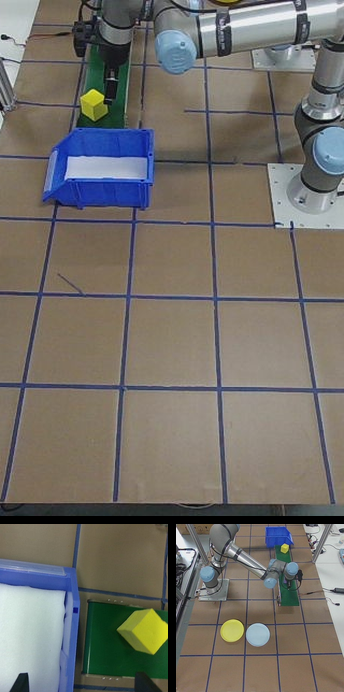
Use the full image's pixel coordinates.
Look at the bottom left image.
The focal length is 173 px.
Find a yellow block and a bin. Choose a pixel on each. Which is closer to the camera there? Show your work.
Yellow block: pixel (146, 631), depth ~ 30.7 cm
Bin: pixel (73, 647), depth ~ 27.8 cm
Comparison: 27.8 < 30.7
Closer to the camera: bin
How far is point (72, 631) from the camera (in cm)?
28.1
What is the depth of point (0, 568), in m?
0.34
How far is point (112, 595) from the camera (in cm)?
43.8
